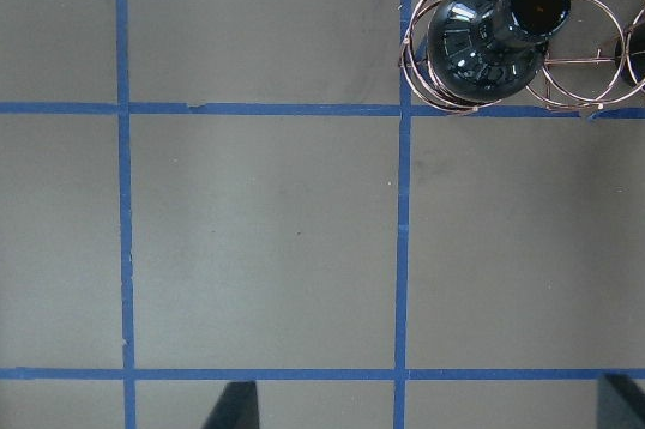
What 3D move, in the hand's own frame, puts the fingertips on the bottle near (504, 58)? No need to be exact.
Answer:
Right 54 mm, up 114 mm and forward 154 mm.
